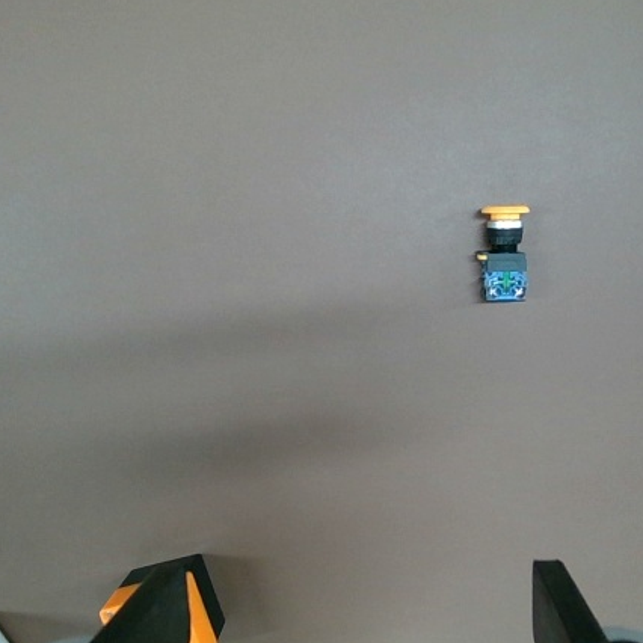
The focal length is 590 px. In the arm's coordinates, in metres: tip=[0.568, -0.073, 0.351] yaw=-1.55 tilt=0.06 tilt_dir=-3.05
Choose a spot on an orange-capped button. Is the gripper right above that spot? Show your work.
Orange-capped button: pixel (503, 252)
Where the gripper would land: (380, 357)
Gap right in the image ≈ 0.102 m
Gap up in the image ≈ 0.088 m
Image right, in the arm's axes = (cos(yaw), sin(yaw)) = (cos(-1.55), sin(-1.55)) = (0.021, -1.000)
Image up, in the arm's axes = (-sin(yaw), cos(yaw)) = (1.000, 0.021)
Move = gap right * image right + gap up * image up = 0.102 * (0.021, -1.000) + 0.088 * (1.000, 0.021) = (0.090, -0.100) m
Target = tip + move = (0.568, -0.073) + (0.090, -0.100) = (0.658, -0.173) m
Length of the move = sqrt(0.090^2 + (-0.100)^2) = 0.135 m
Lined up (within 0.02 m)? 0.135 >= 0.02, so no
